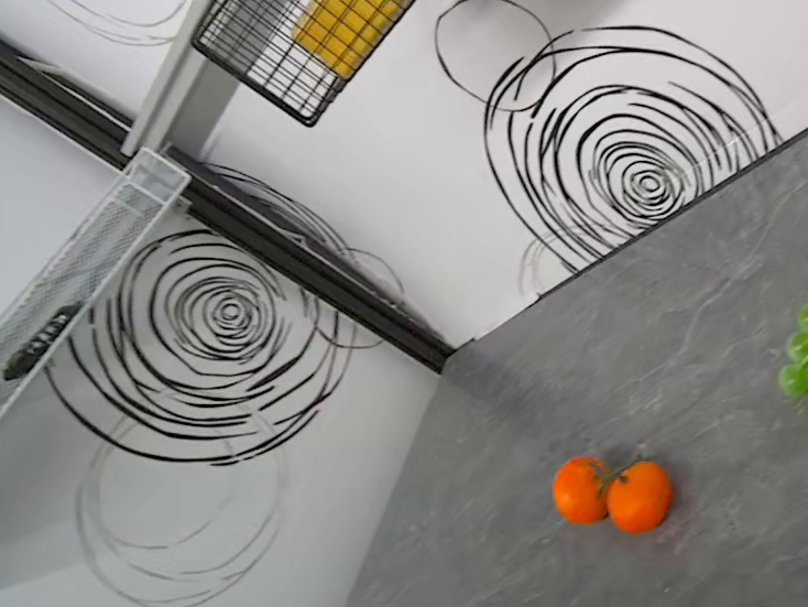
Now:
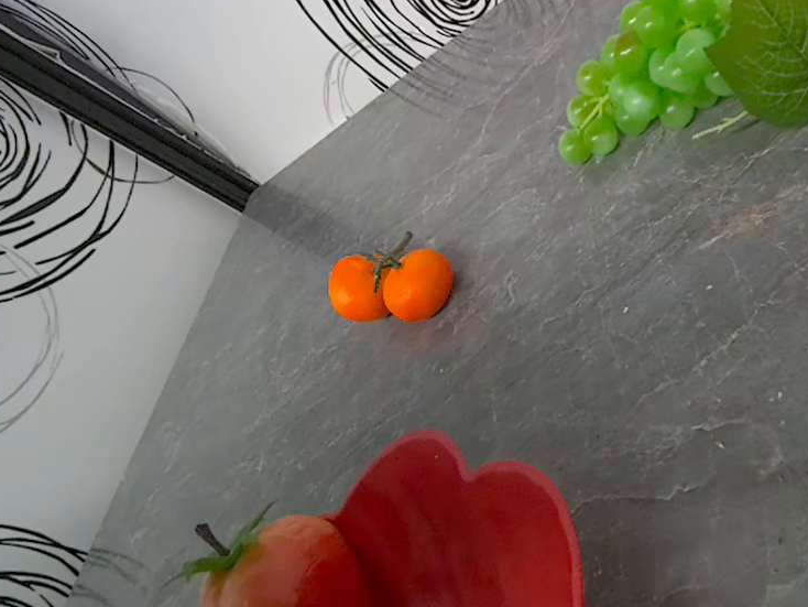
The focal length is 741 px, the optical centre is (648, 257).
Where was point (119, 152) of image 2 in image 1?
[342, 321]
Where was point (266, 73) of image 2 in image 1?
[471, 255]
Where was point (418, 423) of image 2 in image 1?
out of view
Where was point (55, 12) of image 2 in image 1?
[305, 205]
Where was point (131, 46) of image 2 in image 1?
[361, 232]
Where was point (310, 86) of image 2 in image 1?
[508, 266]
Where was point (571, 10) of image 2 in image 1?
[770, 228]
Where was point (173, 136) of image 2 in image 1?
[386, 306]
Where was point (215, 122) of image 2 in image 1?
[421, 294]
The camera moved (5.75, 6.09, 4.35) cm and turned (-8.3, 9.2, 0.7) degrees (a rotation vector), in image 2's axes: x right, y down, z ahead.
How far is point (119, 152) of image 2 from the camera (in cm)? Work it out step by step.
Same point in image 1: (342, 321)
Lens distortion: small
Without the rotation = (342, 321) rotated by (8.3, -9.2, -0.7) degrees = (193, 219)
Shift in x = 193 - 119 = 74 px
Pixels from centre = 193 - 648 = -455 px
Depth = (focal length * move right - pixels from centre * move ahead) / shift = (741 * 5.75 - (-455) * 4.35) / 74 = (4260.75 - (-1979.25)) / 74 = 6240 / 74 = 84.3 cm
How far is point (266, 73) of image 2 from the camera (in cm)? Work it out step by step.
Same point in image 1: (471, 255)
Lens distortion: small, but non-square pixels can throw off triangulation
Depth by eye ~ 80.6 cm
